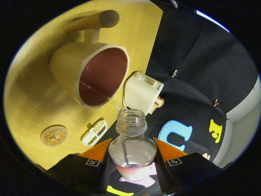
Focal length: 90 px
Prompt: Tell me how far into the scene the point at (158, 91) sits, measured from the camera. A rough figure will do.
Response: About 36 cm.

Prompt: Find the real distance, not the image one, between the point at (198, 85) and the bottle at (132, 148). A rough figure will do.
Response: About 117 cm.

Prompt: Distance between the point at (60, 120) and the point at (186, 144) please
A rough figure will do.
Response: About 82 cm.

